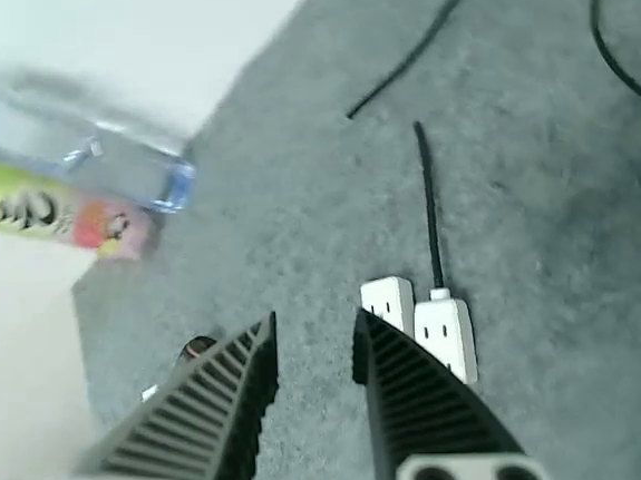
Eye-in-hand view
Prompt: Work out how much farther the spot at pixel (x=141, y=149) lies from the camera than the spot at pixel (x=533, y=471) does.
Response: Measured from the camera, the spot at pixel (x=141, y=149) sits behind the spot at pixel (x=533, y=471) by 42.0cm.

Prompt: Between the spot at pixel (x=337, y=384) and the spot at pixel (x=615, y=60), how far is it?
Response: A straight line from the spot at pixel (x=615, y=60) to the spot at pixel (x=337, y=384) would be 24.9cm long.

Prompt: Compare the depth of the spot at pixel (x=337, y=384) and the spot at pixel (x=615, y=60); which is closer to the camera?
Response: Out of the spot at pixel (x=337, y=384) and the spot at pixel (x=615, y=60), closest to the camera is the spot at pixel (x=615, y=60).

